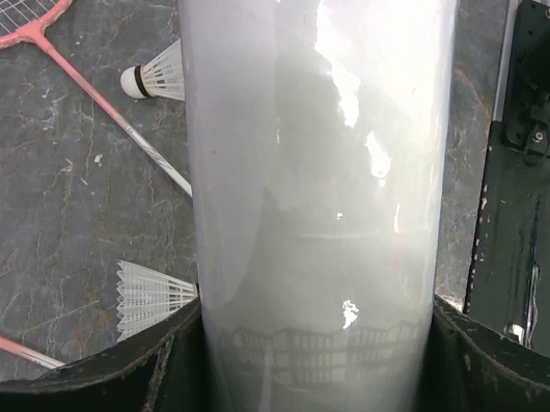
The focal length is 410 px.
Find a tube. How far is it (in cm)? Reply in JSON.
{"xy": [319, 90], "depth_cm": 7.6}
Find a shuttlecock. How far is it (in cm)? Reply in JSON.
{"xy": [159, 78], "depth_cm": 35.7}
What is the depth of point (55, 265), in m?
0.320
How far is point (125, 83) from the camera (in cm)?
35.1
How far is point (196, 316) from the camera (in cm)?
10.7
